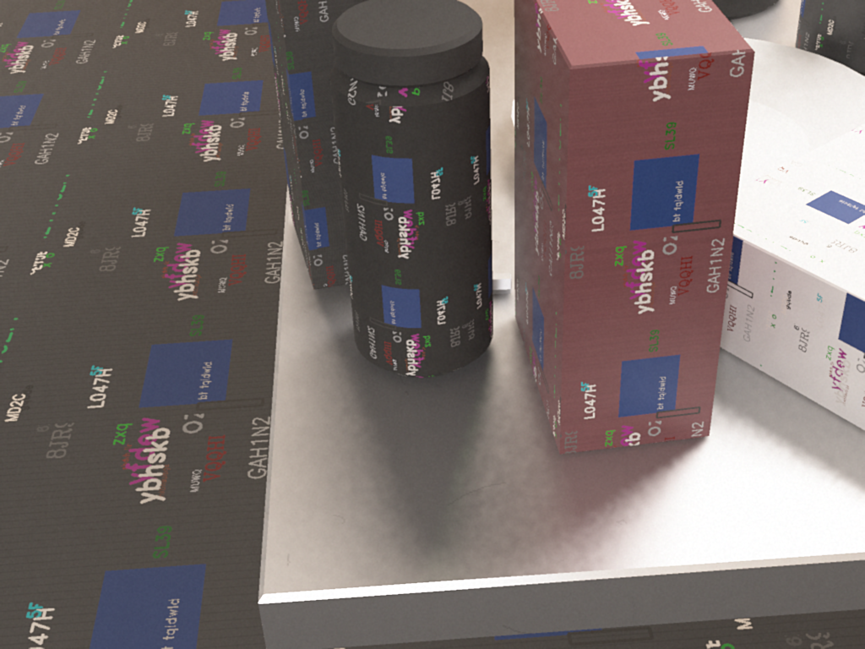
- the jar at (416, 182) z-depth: 47 centimeters
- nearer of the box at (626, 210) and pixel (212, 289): the box at (626, 210)
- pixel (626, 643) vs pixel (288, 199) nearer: pixel (288, 199)
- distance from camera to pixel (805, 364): 50 centimeters
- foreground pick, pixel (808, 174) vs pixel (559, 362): pixel (559, 362)
